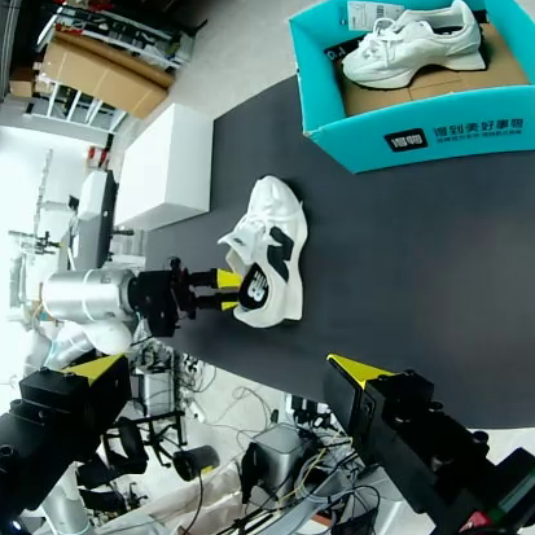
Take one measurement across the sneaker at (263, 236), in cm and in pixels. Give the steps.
True size ~ 25.1 cm
Endpoints: (253, 190), (281, 320)
Apparent size = sqrt((281 - 253)**2 + (320 - 190)**2) = 133 px
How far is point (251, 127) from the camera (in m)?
0.632
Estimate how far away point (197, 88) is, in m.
2.418
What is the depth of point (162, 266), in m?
0.911
